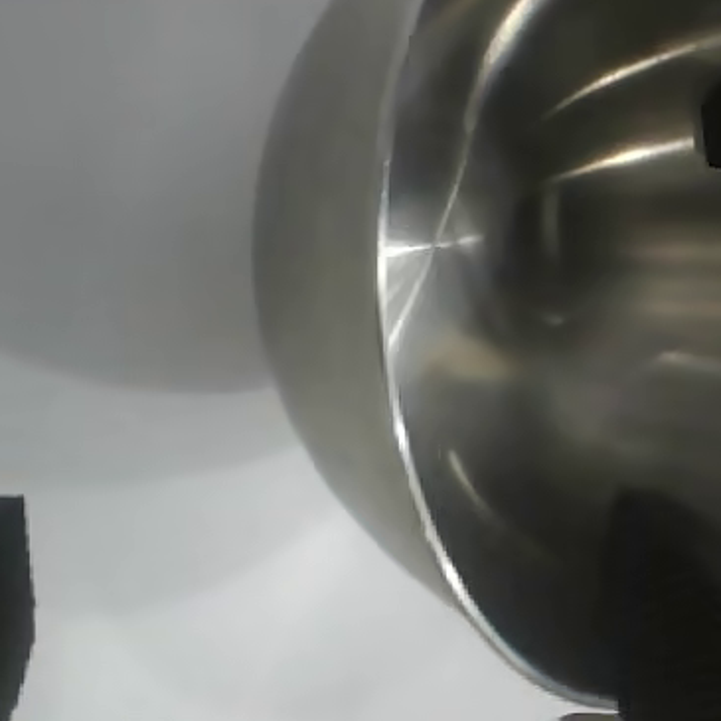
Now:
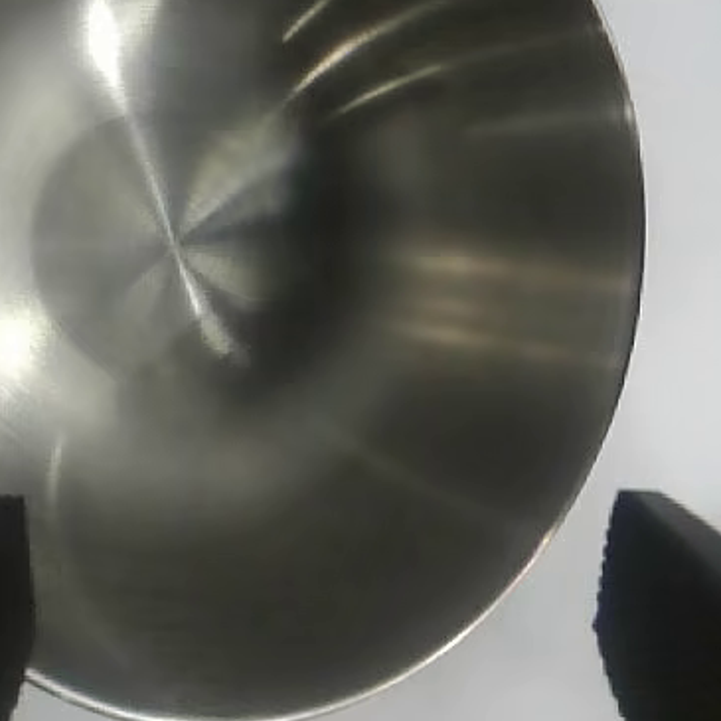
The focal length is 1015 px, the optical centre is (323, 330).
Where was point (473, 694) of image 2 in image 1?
[464, 665]
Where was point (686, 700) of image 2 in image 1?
on the gripper
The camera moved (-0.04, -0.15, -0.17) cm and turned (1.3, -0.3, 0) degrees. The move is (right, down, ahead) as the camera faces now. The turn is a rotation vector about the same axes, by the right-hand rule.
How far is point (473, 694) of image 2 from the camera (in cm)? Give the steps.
Same point in image 1: (464, 665)
Lens distortion: small
Without the rotation = (464, 665) rotated by (-1.3, 0.3, 0) degrees = (471, 691)
Parallax in y = 691 - 694 = -3 px, too small to triangulate
Estimated depth ~ 38.5 cm
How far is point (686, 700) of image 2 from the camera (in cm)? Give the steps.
Same point in image 1: it moves with the camera, so can't triangulate
Estimated depth ~ 10.0 cm
